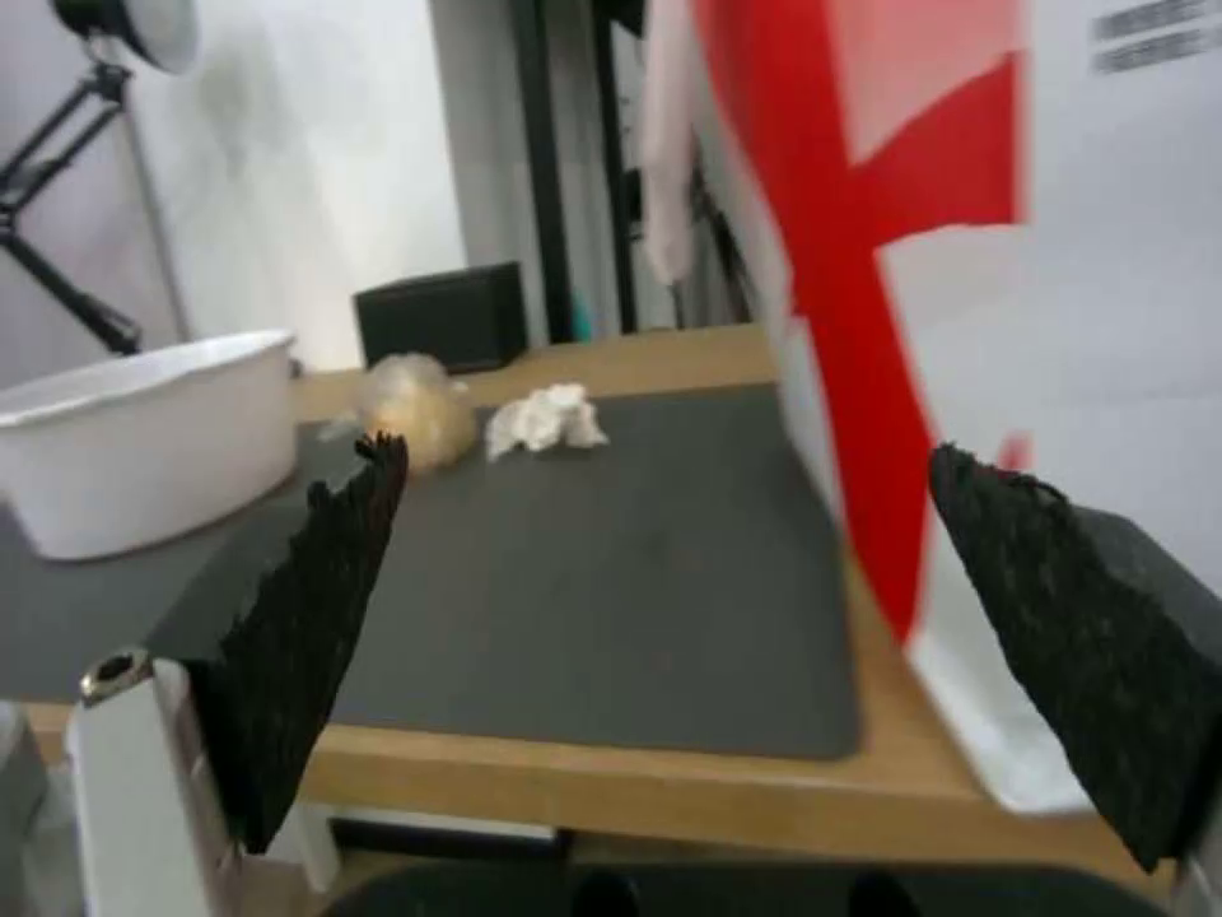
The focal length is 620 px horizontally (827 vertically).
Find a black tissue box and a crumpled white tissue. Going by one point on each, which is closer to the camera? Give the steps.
Black tissue box: at (439, 320), depth ≈ 81.1 cm
Crumpled white tissue: at (549, 420), depth ≈ 50.4 cm
Compare the depths: 50.4 < 81.1
Answer: crumpled white tissue
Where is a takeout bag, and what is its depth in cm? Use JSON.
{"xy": [1018, 256], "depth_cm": 16.2}
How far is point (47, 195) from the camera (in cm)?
101.3
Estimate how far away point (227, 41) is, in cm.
92.1
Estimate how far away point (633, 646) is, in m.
0.289
